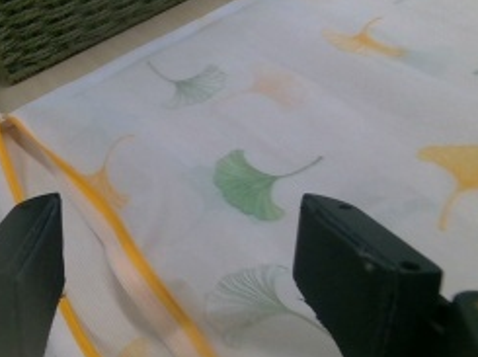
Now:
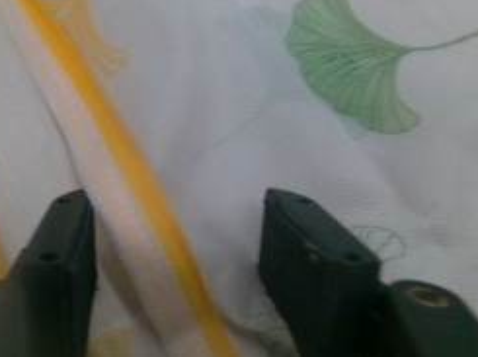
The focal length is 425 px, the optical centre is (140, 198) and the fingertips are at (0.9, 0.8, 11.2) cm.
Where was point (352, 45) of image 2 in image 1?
[248, 178]
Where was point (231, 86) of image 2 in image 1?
[185, 207]
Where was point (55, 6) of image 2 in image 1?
[89, 179]
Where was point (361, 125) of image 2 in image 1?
[255, 218]
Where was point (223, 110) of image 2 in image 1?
[181, 219]
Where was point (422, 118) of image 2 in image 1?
[285, 211]
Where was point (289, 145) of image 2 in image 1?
[219, 233]
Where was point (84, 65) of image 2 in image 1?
[106, 205]
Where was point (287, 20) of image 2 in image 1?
[213, 170]
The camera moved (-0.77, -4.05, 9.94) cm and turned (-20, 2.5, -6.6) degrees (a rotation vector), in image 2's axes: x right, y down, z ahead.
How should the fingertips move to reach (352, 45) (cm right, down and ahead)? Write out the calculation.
In image 1: (248, 178)
Lens distortion: small
Corrected for the turn = (248, 178) rotated by (20, -2.5, 6.6) degrees = (246, 35)
Disparity in x = 246 - 352 = -106 px
Pixels from centre = 246 - 140 = 106 px
Depth = (focal length * move right - pixels from centre * move ahead) / disparity = (425 * (-0.77) - 106 * 9.94) / (-106) = (-327.25 - 1053.64) / (-106) = -1380.89 / (-106) = 13.0 cm
Right of the camera = (x - centre x) * depth / focal length = (352 - 140) * 13.0 / 425 = 6.5 cm
Down from the camera = (y - centre y) * depth / focal length = (45 - 198) * 13.0 / 425 = -4.7 cm
Offset = (right, down, depth) - fingertips = (6.5, -4.7, 13.0) - (0.9, 0.8, 11.2) = (5.6, -5.5, 1.8) cm
If I closed now, would that point be between the fingertips? no
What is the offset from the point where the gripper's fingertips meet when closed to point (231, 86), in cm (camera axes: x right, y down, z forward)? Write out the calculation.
In image 1: (185, 207)
Lens distortion: small
Corrected for the turn = (185, 207) rotated by (20, -2.5, 6.6) degrees = (176, 58)
Disparity in x = 176 - 231 = -55 px
Pixels from centre = 176 - 140 = 36 px
Depth = (focal length * move right - pixels from centre * move ahead) / disparity = (425 * (-0.77) - 36 * 9.94) / (-55) = (-327.25 - 357.84) / (-55) = -685.09 / (-55) = 12.5 cm
Right of the camera = (x - centre x) * depth / focal length = (231 - 140) * 12.5 / 425 = 2.7 cm
Down from the camera = (y - centre y) * depth / focal length = (86 - 198) * 12.5 / 425 = -3.3 cm
Offset = (right, down, depth) - fingertips = (2.7, -3.3, 12.5) - (0.9, 0.8, 11.2) = (1.8, -4.1, 1.3) cm
If I closed now, would that point be between the fingertips? no
